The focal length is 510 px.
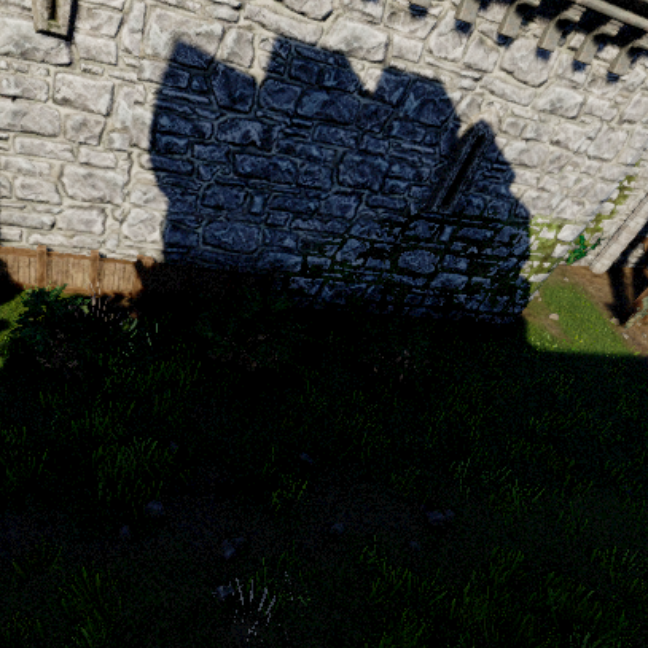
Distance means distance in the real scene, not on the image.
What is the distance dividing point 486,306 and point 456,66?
744 cm

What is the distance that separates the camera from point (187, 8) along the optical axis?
7.93m

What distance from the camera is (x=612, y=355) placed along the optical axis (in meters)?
17.1

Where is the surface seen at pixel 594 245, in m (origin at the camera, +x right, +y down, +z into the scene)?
(10.52, -3.15, 20.80)

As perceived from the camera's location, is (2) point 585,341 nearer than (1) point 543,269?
No

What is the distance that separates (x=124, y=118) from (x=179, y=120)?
96 cm

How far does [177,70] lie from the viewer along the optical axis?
852cm

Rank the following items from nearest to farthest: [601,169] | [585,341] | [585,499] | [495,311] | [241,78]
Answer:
[241,78] → [585,499] → [601,169] → [495,311] → [585,341]

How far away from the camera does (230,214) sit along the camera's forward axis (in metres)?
10.8

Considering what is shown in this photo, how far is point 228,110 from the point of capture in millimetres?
9257

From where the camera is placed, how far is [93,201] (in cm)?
964

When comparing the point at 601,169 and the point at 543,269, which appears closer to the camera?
the point at 601,169

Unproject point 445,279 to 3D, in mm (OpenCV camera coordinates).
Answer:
(3232, -1266, 14159)

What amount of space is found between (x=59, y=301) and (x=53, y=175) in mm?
2374

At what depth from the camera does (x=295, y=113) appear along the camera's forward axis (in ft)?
31.8

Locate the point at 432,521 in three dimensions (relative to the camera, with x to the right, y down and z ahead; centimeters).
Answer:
(188, 348, 940)

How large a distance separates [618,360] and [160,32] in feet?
53.0

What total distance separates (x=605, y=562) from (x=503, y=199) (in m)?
7.96

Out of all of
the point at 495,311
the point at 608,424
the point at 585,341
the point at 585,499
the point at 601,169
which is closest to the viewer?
the point at 585,499

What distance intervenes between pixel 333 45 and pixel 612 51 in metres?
6.07

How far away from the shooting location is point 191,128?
9271 mm

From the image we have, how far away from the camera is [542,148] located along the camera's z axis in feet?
39.4

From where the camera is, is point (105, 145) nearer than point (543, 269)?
Yes
